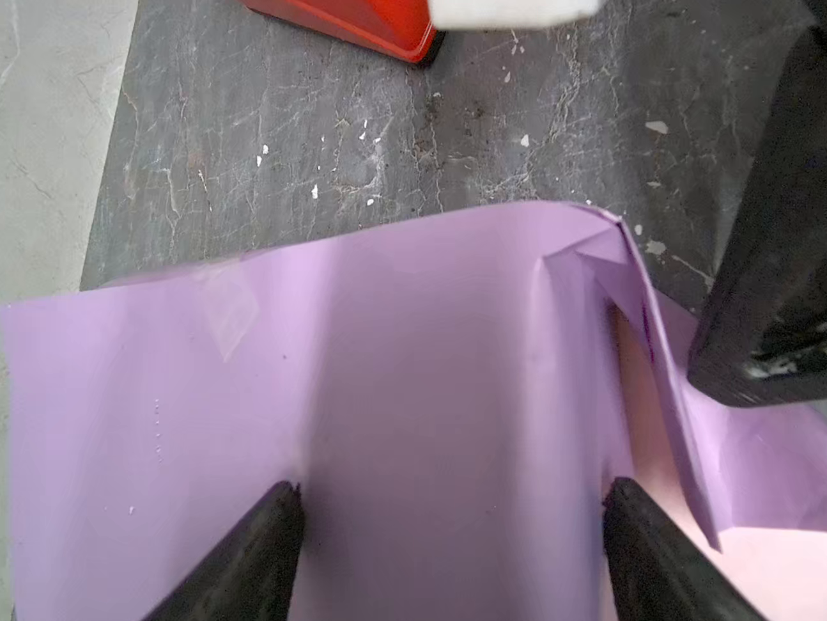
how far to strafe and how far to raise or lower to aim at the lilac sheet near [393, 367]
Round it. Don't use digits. left: one centimetre, up: three centimetres
